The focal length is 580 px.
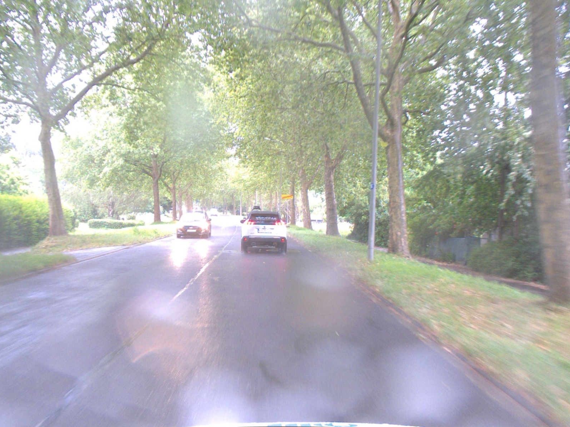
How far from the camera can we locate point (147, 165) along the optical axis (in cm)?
5689

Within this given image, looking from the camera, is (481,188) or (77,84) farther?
(77,84)

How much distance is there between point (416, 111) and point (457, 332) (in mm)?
16950

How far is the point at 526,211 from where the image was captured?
83.4ft

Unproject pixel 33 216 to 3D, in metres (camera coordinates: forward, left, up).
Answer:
(33.39, 14.64, -0.16)

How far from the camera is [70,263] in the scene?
1597 cm

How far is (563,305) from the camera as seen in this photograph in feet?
27.7

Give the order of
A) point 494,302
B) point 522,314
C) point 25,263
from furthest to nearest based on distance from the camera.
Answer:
point 25,263 → point 494,302 → point 522,314

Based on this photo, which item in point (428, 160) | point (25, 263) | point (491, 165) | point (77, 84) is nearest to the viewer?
point (25, 263)

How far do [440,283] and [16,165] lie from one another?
143ft

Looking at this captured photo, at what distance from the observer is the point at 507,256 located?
2281cm

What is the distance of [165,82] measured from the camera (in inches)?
1301

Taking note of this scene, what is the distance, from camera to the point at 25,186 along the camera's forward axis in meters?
47.5

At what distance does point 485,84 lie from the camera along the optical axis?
62.5 feet

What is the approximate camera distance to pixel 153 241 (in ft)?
92.6

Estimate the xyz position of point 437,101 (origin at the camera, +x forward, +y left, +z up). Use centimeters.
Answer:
(2121, -561, 392)

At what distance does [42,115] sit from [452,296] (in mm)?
22107

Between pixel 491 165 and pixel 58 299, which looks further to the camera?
pixel 491 165

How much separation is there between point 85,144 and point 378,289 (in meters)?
44.7

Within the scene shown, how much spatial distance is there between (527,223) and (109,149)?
116 feet

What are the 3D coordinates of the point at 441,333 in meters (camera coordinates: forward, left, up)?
(7.20, -1.95, -1.43)

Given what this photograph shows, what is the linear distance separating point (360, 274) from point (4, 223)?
23.2 metres

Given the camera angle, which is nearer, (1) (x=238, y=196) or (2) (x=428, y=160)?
(1) (x=238, y=196)
